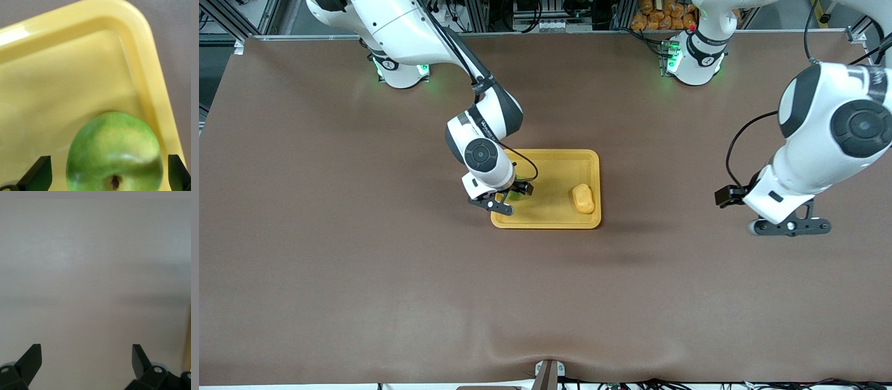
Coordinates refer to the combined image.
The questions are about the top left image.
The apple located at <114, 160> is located 1.2 inches from the end effector's fingertips.
